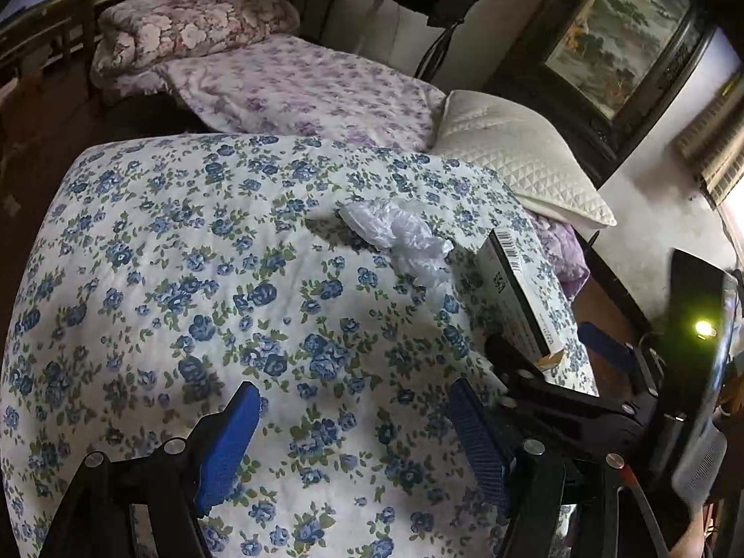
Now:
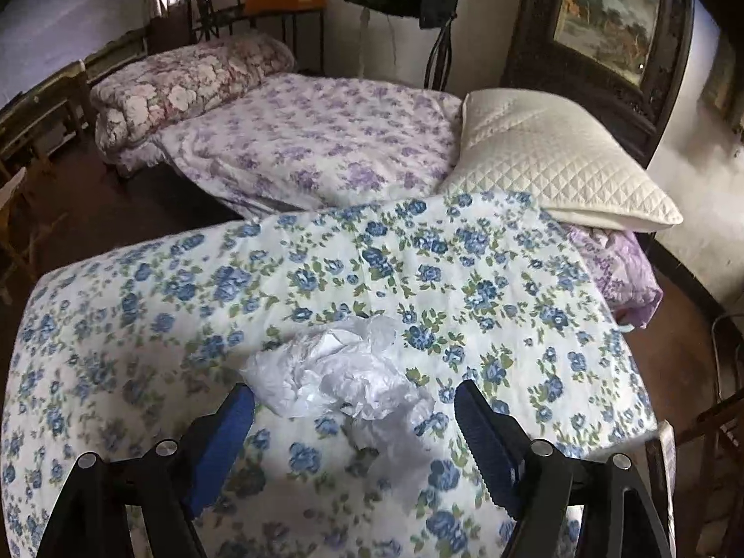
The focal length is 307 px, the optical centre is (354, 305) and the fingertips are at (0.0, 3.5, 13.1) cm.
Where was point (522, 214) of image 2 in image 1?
[491, 182]
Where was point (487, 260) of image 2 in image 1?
[468, 200]
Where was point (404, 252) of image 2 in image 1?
[418, 182]
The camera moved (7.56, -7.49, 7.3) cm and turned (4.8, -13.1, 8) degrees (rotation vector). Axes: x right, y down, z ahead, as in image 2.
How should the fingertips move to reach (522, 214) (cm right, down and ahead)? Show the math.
Match in image 1: (491, 182)
Lens distortion: too large to triangulate
Depth ~ 22.5 cm
Right of the camera ~ 14.3 cm
Down from the camera ~ -7.7 cm
Offset = (right, down, depth) - fingertips = (14.3, -7.7, 22.5) - (0.0, 3.5, 13.1) = (14.3, -11.2, 9.4) cm
Would closing now pinch that exact spot? no
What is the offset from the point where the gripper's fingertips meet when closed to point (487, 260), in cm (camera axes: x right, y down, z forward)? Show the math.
Match in image 1: (468, 200)
Lens distortion: too large to triangulate
Depth ~ 19.3 cm
Right of the camera ~ 9.0 cm
Down from the camera ~ -3.1 cm
Offset = (right, down, depth) - fingertips = (9.0, -3.1, 19.3) - (0.0, 3.5, 13.1) = (9.0, -6.6, 6.2) cm
Would closing now pinch that exact spot? no
